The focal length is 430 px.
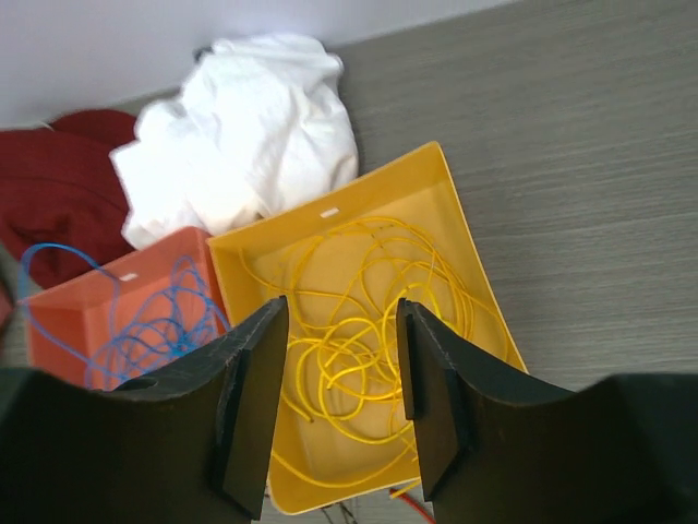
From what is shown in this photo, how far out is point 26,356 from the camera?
0.436 metres

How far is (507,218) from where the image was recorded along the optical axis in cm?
32.1

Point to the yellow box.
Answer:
(480,296)

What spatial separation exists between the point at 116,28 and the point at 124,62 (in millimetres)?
45

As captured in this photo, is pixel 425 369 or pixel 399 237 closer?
pixel 425 369

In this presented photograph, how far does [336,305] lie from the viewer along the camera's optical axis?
0.347 metres

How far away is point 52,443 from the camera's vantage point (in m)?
0.039

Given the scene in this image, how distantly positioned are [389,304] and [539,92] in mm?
203

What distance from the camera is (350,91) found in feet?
1.254

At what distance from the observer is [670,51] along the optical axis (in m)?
0.309

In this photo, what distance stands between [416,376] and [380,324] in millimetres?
210

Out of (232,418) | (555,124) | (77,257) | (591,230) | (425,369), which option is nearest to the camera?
(232,418)

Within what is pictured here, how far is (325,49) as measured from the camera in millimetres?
396

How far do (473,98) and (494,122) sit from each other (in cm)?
2.8

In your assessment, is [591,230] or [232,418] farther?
[591,230]

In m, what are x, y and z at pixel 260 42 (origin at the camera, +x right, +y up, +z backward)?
(-0.078, 0.188, -0.364)

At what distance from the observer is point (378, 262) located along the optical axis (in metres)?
0.343

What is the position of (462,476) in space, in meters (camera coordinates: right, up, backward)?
(0.019, -0.037, -0.073)
